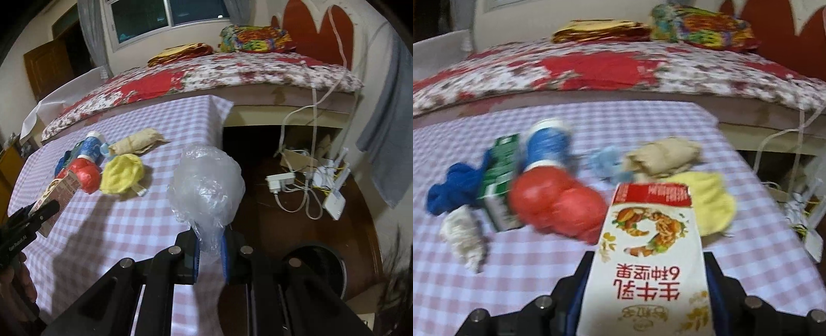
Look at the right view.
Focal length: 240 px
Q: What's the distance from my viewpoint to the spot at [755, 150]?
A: 723 millimetres.
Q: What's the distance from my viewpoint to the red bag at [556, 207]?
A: 214 millimetres.
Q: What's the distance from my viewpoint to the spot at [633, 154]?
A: 275 millimetres.
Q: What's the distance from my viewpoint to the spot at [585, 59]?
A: 593 millimetres.
